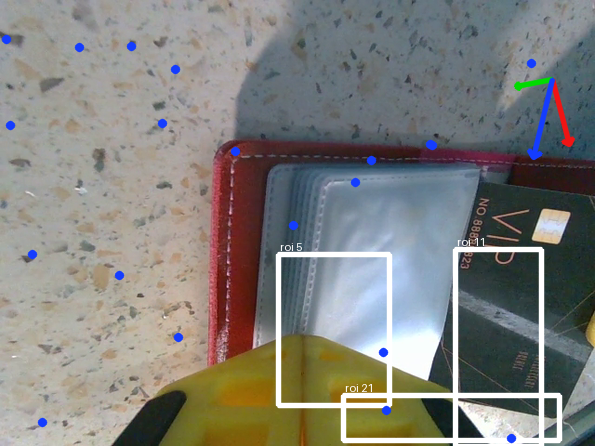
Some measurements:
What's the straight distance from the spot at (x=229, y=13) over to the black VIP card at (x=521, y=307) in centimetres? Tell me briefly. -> About 12.0 cm, straight-line.
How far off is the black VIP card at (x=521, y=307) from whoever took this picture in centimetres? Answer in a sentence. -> It's roughly 11.7 cm from the lens.
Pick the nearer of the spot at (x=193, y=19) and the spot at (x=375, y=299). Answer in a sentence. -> Pretty sure it's the spot at (x=193, y=19).
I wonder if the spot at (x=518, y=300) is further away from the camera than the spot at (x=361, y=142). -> Yes
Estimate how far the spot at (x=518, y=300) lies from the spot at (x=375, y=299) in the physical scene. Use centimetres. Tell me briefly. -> Around 5.5 cm, point to point.
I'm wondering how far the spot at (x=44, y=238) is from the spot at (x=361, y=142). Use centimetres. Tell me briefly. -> Straight line: 7.4 cm.
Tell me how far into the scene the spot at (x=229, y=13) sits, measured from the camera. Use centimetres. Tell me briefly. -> Looks like 7.0 cm.
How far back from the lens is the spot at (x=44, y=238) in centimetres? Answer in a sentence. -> It's about 6.8 cm away.
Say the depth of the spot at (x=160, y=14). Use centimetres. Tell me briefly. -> 6.4 cm.
